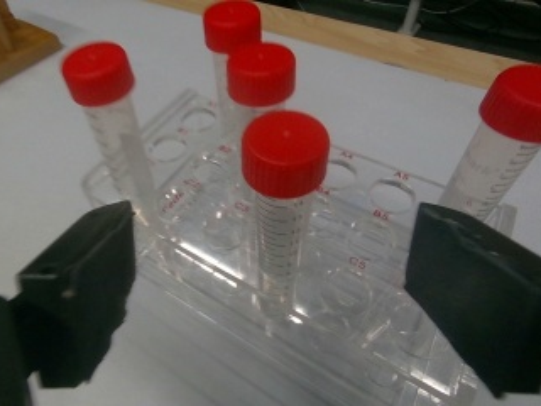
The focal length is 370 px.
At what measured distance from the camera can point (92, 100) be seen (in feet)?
0.354

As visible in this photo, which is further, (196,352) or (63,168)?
(63,168)

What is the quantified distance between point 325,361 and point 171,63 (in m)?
0.285

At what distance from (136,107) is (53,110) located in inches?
2.79

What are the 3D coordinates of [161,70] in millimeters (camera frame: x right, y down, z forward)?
(-100, -122, 328)

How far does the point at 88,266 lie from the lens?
2.53 inches

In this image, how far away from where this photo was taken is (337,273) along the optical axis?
0.129 m

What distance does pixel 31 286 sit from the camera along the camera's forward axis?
2.28 inches

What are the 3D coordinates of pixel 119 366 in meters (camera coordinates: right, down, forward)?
(-0.073, 0.079, 0.172)

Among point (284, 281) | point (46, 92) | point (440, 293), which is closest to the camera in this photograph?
point (440, 293)

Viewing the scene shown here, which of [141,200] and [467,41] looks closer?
[141,200]

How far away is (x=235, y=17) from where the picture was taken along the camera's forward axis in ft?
0.411

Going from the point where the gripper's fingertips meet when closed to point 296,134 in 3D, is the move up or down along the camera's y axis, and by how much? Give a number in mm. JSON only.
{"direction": "up", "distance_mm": 23}

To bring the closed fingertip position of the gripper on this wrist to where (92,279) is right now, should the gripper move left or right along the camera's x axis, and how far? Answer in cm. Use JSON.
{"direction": "left", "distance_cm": 3.1}

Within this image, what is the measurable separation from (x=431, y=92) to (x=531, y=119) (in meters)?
0.234

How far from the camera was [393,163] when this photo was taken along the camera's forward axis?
261 millimetres

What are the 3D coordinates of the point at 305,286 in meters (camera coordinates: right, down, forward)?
(0.011, 0.028, 0.126)

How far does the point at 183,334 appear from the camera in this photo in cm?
18.3

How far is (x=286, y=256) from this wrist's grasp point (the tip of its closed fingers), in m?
0.012

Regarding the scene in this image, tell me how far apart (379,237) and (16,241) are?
0.690 ft

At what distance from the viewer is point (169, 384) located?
0.168 metres

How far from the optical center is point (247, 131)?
8.9 cm

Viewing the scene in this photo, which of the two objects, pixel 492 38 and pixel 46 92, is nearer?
pixel 46 92

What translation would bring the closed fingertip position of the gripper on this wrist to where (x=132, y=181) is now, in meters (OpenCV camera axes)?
(-0.052, -0.015, 0.028)

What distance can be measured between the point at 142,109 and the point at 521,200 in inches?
10.84

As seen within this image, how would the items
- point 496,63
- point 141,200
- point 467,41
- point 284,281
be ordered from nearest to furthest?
point 284,281, point 141,200, point 496,63, point 467,41

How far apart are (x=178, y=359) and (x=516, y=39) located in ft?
6.075
